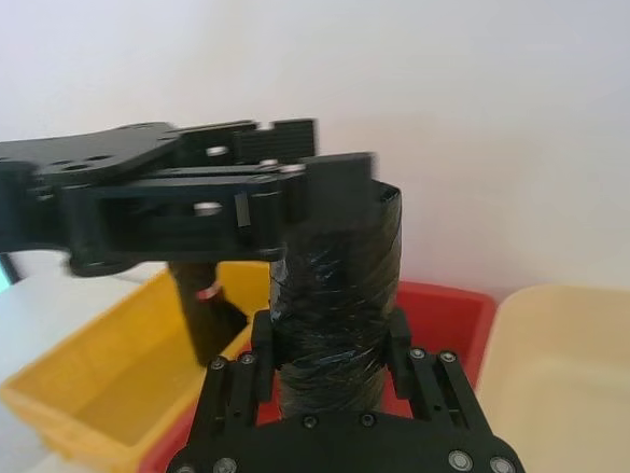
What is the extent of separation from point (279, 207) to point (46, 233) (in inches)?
2.45

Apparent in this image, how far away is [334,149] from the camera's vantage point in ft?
1.269

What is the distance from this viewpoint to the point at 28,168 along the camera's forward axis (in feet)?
0.348

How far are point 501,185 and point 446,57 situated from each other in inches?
4.24

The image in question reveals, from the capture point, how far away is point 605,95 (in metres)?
0.277

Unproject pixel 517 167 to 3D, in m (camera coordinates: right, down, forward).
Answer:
(0.155, -0.053, 0.323)

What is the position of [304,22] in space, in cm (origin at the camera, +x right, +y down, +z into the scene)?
(-0.9, -17.7, 34.7)

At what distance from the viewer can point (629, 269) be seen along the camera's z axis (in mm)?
318

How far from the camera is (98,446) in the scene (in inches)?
11.07

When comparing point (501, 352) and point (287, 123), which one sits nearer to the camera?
point (287, 123)

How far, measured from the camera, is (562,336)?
0.350 meters

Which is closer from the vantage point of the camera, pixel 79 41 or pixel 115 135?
pixel 115 135

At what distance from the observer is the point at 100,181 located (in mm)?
95

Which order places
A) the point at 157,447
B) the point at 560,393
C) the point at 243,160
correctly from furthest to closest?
the point at 560,393
the point at 157,447
the point at 243,160

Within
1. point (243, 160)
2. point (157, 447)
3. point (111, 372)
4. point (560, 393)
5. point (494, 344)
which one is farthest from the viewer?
point (111, 372)

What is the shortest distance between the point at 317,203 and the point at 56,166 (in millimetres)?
65

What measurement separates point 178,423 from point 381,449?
0.738 feet

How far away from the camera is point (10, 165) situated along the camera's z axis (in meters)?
0.106

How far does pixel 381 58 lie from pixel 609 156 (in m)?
0.178

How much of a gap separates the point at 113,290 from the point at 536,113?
56.9 cm

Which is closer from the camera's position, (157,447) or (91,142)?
(91,142)

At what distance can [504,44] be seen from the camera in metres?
0.290

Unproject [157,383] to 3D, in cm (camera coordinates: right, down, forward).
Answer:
(-15.8, 14.7, 42.4)
